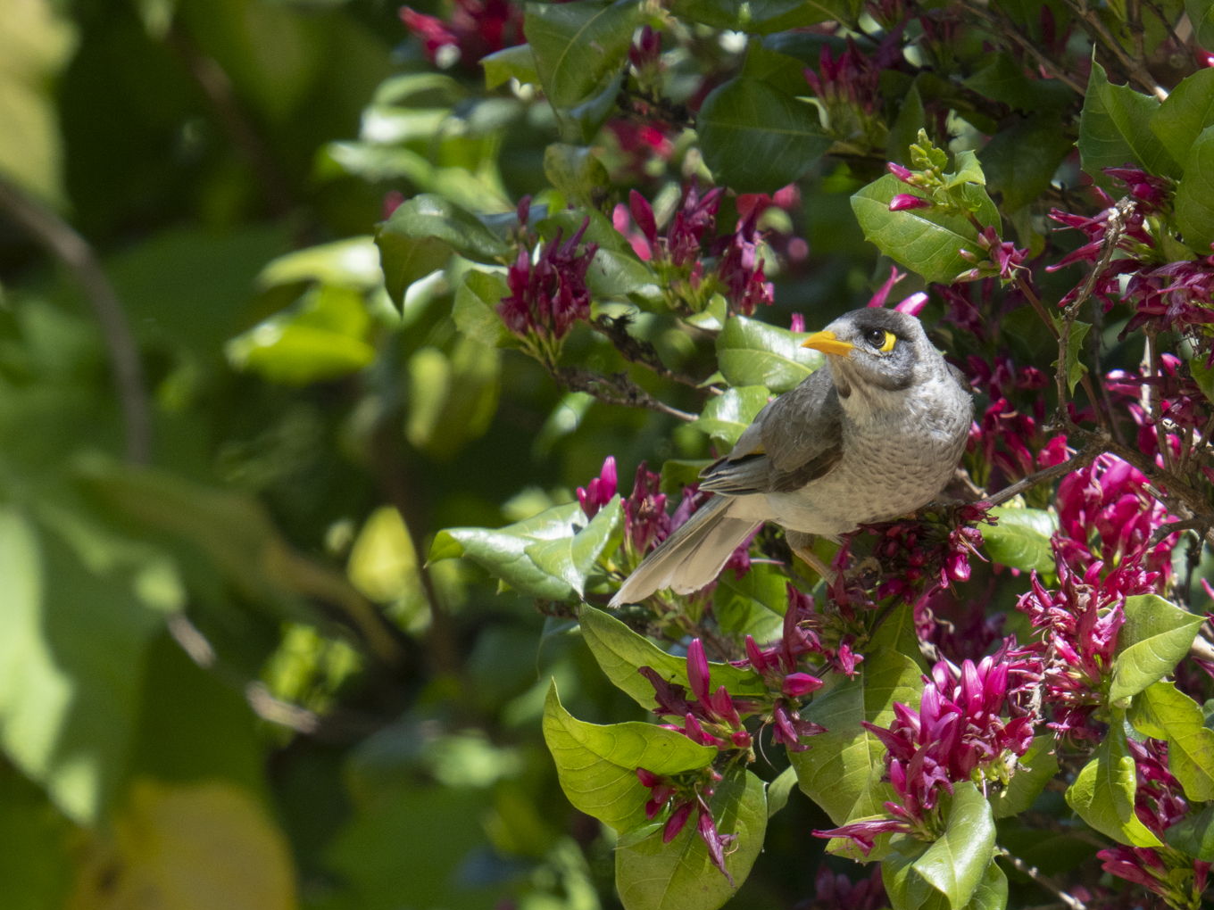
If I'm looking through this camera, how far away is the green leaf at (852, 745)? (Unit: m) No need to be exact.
0.75 m
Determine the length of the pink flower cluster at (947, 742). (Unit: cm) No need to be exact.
11 cm
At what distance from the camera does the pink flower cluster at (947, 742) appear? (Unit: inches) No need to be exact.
28 in
